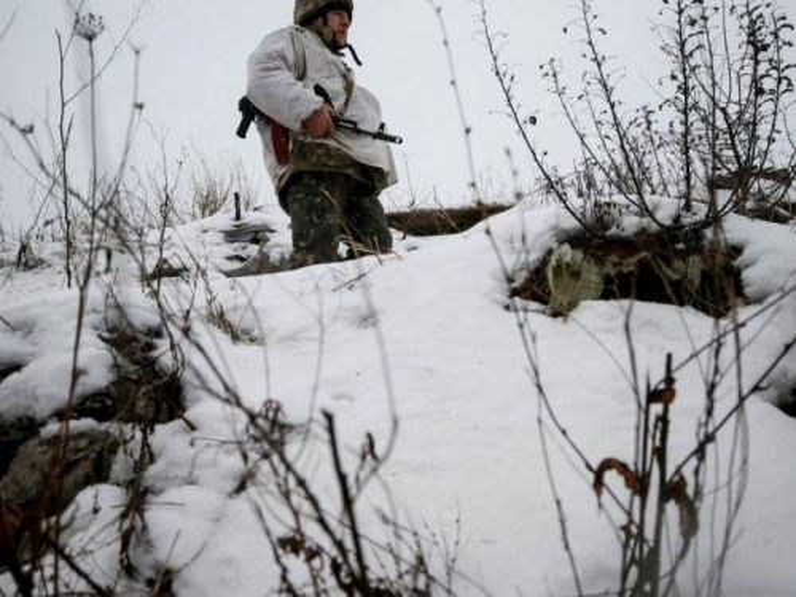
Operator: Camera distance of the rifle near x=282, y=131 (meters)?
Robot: 2.93 metres
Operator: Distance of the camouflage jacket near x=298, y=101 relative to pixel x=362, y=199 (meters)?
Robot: 0.66 metres
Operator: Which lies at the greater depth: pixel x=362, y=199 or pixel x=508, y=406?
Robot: pixel x=362, y=199
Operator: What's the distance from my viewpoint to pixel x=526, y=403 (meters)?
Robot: 1.84 metres
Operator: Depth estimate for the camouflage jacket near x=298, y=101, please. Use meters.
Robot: 2.75 metres
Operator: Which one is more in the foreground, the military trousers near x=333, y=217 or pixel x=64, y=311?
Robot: pixel x=64, y=311
